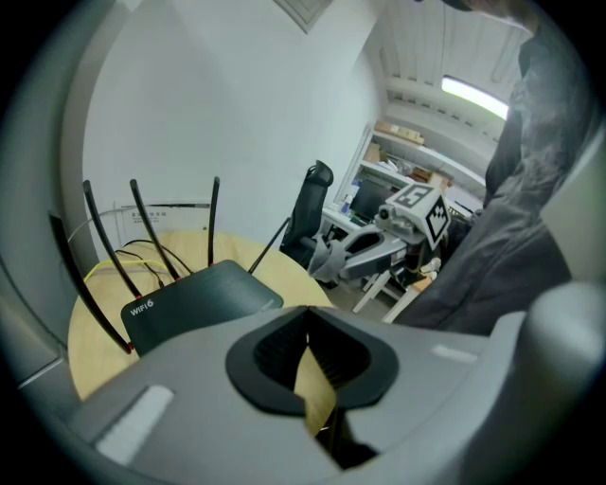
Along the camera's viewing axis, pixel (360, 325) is 7.3 centimeters out.
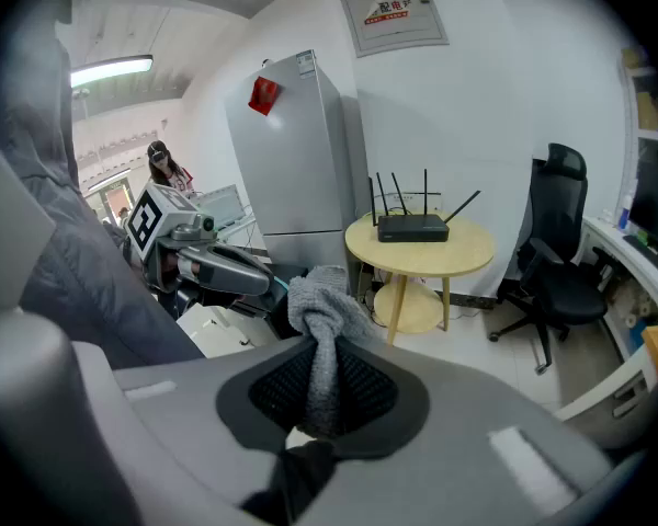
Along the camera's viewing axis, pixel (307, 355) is 9.1 centimeters out.
